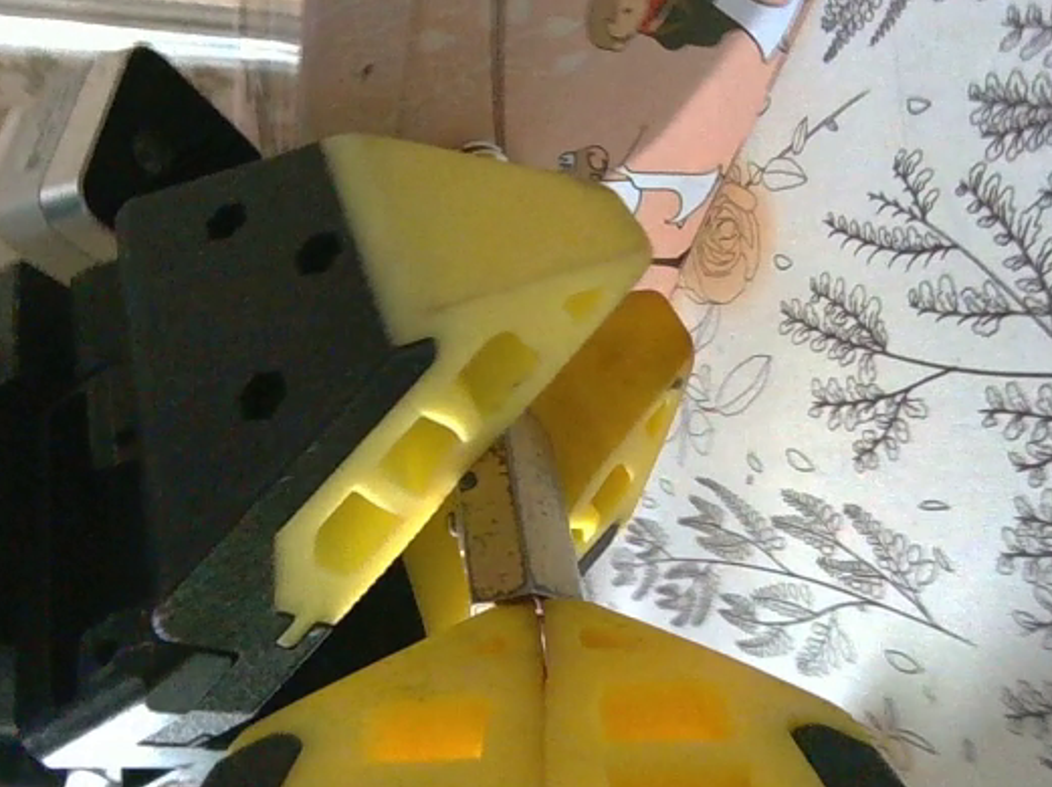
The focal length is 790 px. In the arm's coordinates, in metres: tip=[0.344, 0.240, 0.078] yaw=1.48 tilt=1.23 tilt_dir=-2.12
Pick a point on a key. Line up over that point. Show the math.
Key: at (521, 533)
Going straight down, the gripper lands at: (544, 642)
Offset right in the picture ≈ 0.000 m
Offset up in the picture ≈ 0.014 m
Picture right, in the arm's axes = (cos(yaw), sin(yaw)) = (cos(1.48), sin(1.48)) = (0.091, 0.996)
Picture up, in the arm's axes = (-sin(yaw), cos(yaw)) = (-0.996, 0.091)
Move = offset right * picture right + offset up * picture up = 0.000 * (0.091, 0.996) + 0.014 * (-0.996, 0.091) = (-0.014, 0.001) m
New position = tip + move = (0.344, 0.240) + (-0.014, 0.001) = (0.330, 0.241) m
Length of the move = sqrt((-0.014)^2 + 0.001^2) = 0.014 m
Already lined up (within 0.02 m)? 0.014 < 0.02, so yes
